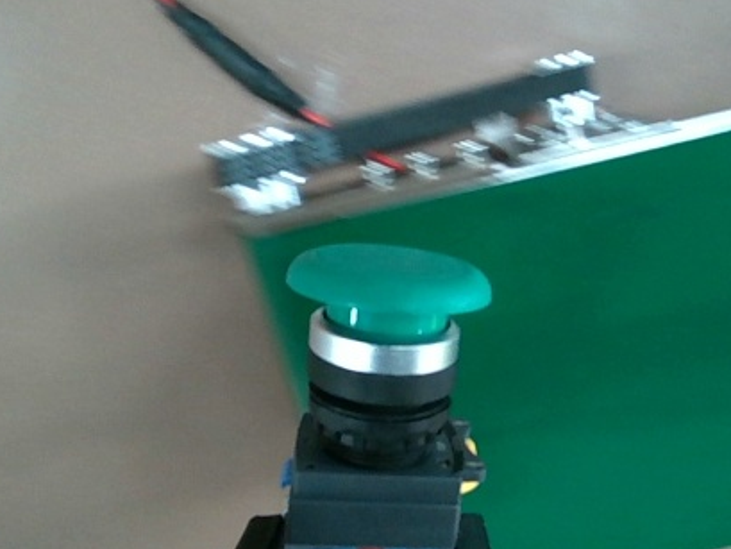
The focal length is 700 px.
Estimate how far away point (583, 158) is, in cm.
19.9
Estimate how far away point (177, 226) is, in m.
0.270
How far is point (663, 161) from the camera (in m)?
0.201
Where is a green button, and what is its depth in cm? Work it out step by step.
Position in the image: (388, 294)
Endpoints: (297, 293), (490, 293)
Apparent size = 490 − 297 = 193 px
Actual size ≈ 3.8 cm
Depth = focal length × actual size / apparent size = 700 × 3.8 / 193 = 13.8 cm
